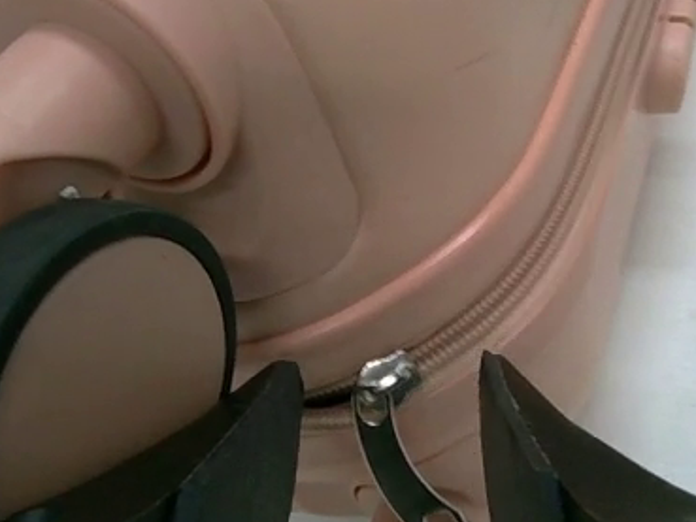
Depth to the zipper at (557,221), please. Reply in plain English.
Depth: 17.9 cm.

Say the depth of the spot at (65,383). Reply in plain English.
Depth: 9.4 cm.

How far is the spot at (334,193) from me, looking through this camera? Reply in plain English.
13.8 cm or so.

